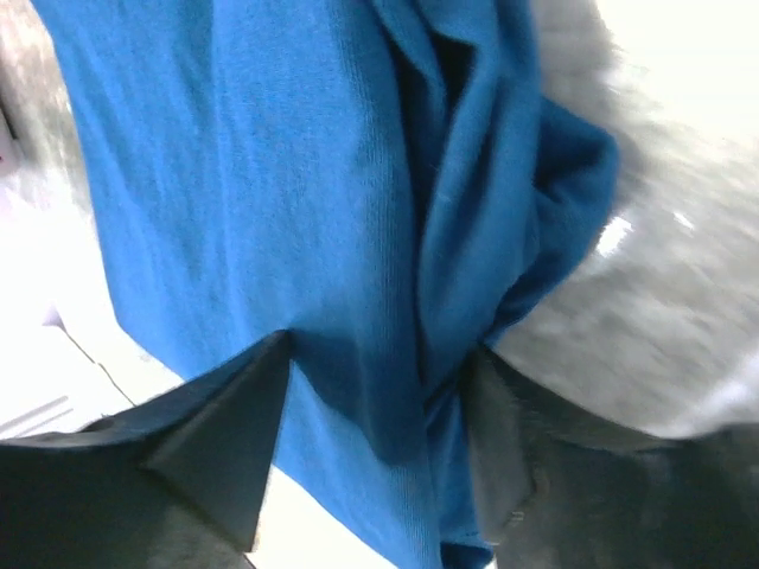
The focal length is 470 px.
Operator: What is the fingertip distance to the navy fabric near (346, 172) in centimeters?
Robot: 6.1 cm
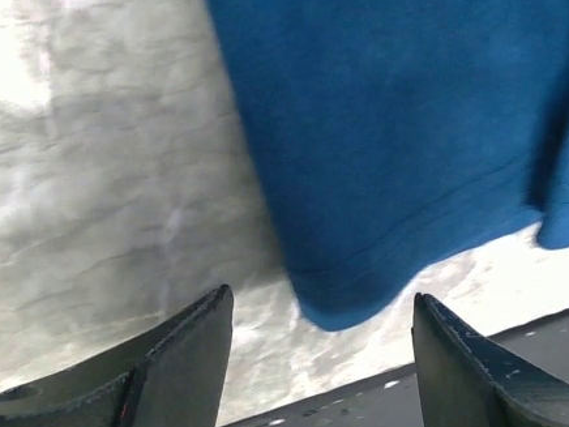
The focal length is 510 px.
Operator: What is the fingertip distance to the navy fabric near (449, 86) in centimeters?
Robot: 7.0 cm
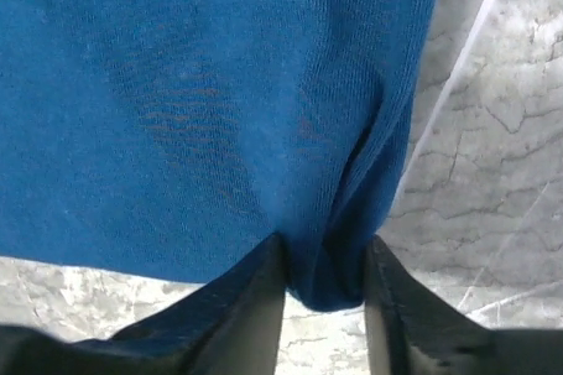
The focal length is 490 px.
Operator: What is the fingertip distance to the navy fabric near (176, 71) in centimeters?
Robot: 6.5 cm
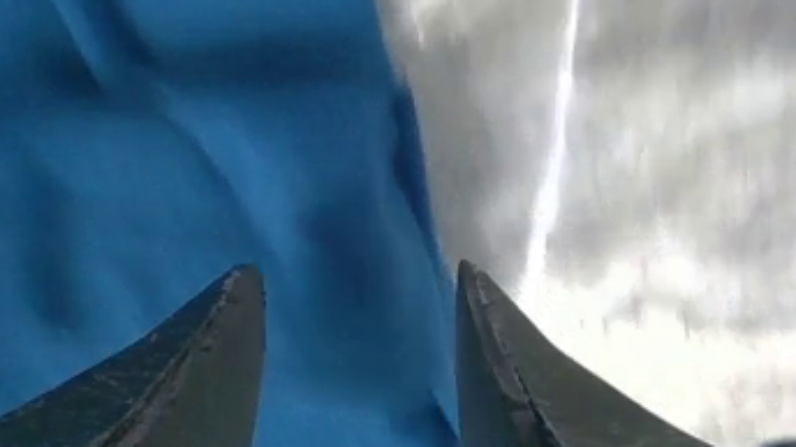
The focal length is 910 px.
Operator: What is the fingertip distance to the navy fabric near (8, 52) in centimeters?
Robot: 10.6 cm
